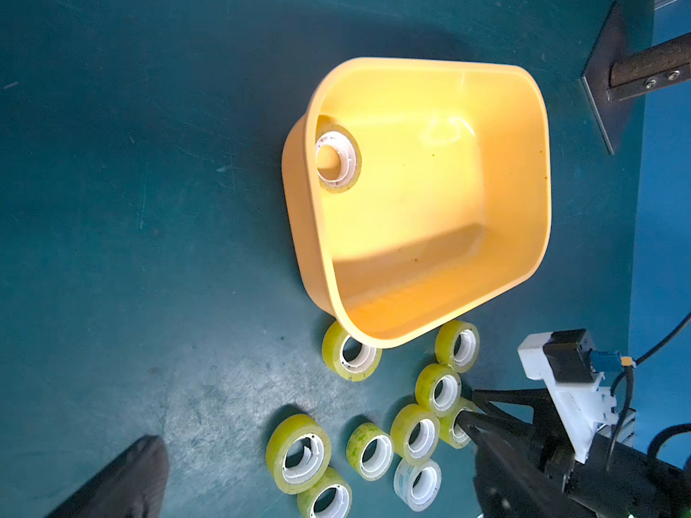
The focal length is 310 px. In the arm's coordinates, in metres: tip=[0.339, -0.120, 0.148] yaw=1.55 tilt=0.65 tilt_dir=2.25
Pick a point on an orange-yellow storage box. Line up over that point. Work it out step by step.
Orange-yellow storage box: at (543, 175)
Where the gripper would land: (221, 323)
Gap right in the image ≈ 0.266 m
Gap up in the image ≈ 0.103 m
Image right, in the arm's axes = (cos(yaw), sin(yaw)) = (cos(1.55), sin(1.55)) = (0.021, 1.000)
Image up, in the arm's axes = (-sin(yaw), cos(yaw)) = (-1.000, 0.021)
Move = gap right * image right + gap up * image up = 0.266 * (0.021, 1.000) + 0.103 * (-1.000, 0.021) = (-0.097, 0.268) m
New position = tip + move = (0.339, -0.120) + (-0.097, 0.268) = (0.242, 0.148) m
Distance to move = sqrt((-0.097)^2 + 0.268^2) = 0.285 m
Lined up before the move (within 0.02 m)? 0.285 >= 0.02, so no
